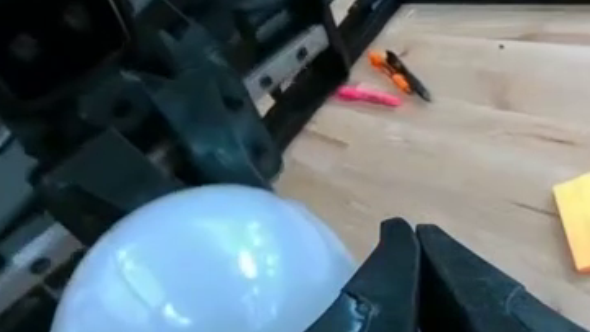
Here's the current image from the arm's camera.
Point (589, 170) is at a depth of 38.0 cm.
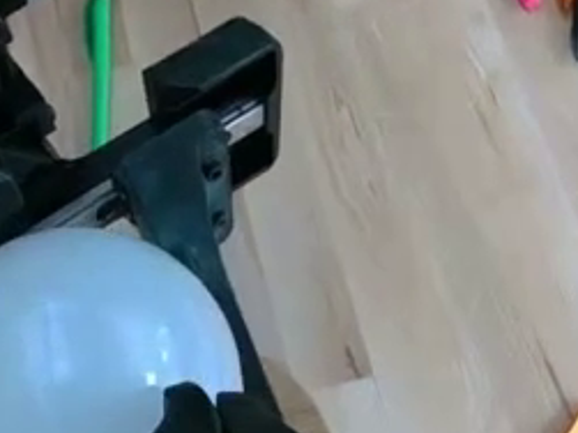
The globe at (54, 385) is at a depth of 11.1 cm.
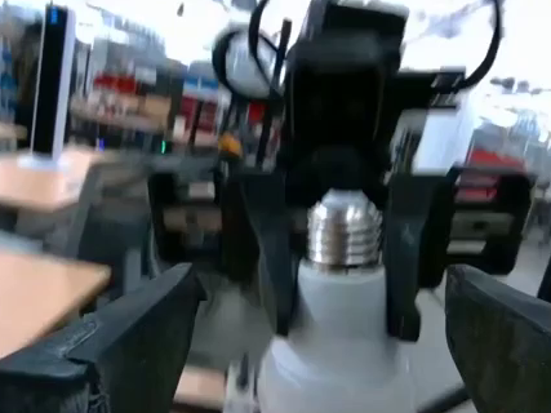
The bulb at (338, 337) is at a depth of 13.3 cm.
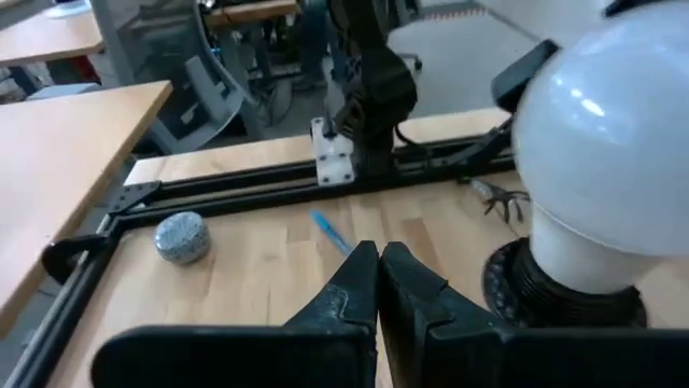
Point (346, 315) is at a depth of 6.2 cm.
